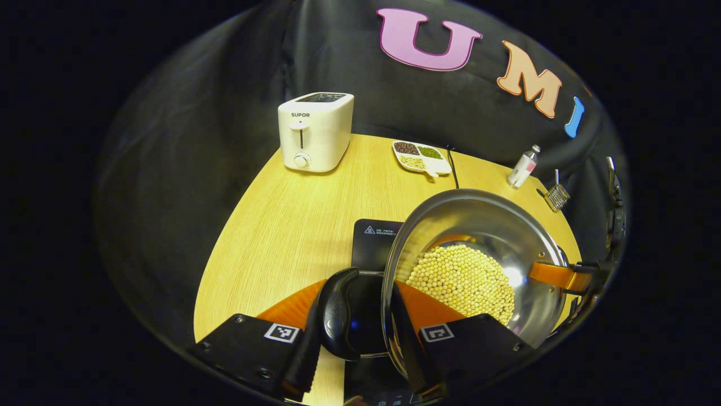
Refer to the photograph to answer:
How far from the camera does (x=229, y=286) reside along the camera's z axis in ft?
0.601

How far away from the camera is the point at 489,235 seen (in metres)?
0.198

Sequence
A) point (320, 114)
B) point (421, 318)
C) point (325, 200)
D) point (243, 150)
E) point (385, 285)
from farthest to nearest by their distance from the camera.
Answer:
point (243, 150) → point (325, 200) → point (320, 114) → point (385, 285) → point (421, 318)

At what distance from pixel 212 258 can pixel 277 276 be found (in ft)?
0.411

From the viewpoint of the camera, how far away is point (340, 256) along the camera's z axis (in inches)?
9.80

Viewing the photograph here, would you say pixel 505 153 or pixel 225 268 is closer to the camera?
pixel 225 268

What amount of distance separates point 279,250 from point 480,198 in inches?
11.04

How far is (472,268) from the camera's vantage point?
7.15 inches

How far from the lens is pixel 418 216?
5.77 inches

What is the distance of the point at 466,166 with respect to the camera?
19.43 inches

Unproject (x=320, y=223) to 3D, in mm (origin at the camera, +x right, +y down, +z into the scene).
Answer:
(-65, 32, 288)

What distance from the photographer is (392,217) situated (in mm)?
312

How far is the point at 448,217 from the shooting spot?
0.602 ft

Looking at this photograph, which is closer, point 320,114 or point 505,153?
point 320,114

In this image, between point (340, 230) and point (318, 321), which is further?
point (340, 230)

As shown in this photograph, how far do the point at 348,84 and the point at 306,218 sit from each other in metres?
0.488

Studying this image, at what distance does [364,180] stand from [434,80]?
430mm

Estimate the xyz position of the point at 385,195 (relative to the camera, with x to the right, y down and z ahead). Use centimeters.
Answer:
(4.8, -2.2, 34.9)

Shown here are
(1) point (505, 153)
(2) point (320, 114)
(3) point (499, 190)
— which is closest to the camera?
(2) point (320, 114)

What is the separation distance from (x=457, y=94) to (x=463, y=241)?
1.714ft

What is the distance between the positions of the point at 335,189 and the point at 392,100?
397 millimetres

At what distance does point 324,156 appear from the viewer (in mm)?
338

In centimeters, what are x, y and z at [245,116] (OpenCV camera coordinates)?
(-29.5, -26.1, 34.0)
